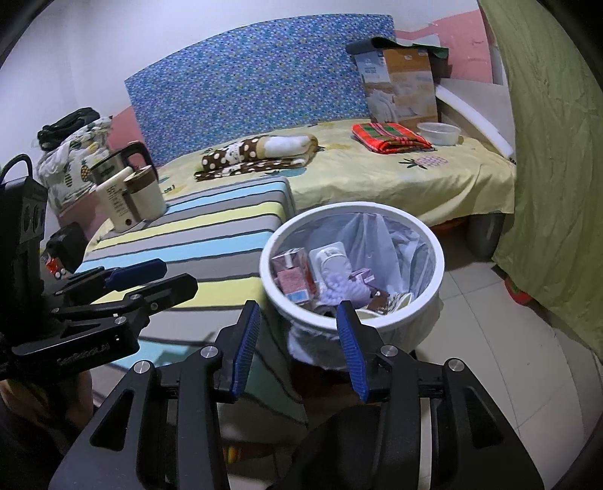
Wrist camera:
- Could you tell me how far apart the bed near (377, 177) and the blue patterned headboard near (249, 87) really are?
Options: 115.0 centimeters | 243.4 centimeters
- 115.0 centimeters
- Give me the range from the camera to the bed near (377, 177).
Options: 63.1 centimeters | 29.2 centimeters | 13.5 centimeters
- 63.1 centimeters
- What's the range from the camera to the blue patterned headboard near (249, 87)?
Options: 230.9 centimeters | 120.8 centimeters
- 120.8 centimeters
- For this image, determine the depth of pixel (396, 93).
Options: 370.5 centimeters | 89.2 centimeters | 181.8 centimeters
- 89.2 centimeters
